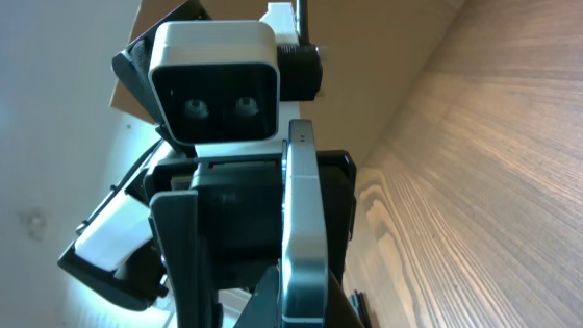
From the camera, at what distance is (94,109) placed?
266.6 cm

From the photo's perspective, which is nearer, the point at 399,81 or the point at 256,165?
the point at 256,165

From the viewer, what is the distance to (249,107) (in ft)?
0.408

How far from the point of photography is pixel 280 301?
0.075 metres

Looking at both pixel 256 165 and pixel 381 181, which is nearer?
pixel 256 165

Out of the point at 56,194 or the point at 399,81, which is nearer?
the point at 399,81

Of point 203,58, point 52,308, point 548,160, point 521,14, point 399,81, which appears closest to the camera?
point 203,58

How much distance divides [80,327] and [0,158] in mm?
1811

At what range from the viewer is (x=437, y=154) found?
64.2 cm

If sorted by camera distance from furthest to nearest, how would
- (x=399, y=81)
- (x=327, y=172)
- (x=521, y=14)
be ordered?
(x=399, y=81), (x=521, y=14), (x=327, y=172)

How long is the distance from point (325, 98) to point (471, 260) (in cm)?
58.5

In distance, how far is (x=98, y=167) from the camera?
2840 mm

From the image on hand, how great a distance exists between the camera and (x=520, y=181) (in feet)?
1.408

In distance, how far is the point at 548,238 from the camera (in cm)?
36.1

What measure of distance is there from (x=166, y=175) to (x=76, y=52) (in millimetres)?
2933

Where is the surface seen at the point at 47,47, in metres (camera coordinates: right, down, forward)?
(-1.802, -0.863, 2.523)

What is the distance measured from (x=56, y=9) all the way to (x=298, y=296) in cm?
311.1

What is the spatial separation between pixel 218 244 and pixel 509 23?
2.277 ft

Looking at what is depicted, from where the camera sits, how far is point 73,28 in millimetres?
2466

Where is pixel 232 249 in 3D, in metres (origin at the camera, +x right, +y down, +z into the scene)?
(-0.028, 0.040, 0.161)

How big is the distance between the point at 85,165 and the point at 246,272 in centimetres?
315.7

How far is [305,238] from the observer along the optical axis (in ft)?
0.214

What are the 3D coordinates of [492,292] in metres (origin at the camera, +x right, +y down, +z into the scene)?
(0.243, 0.154, 0.398)
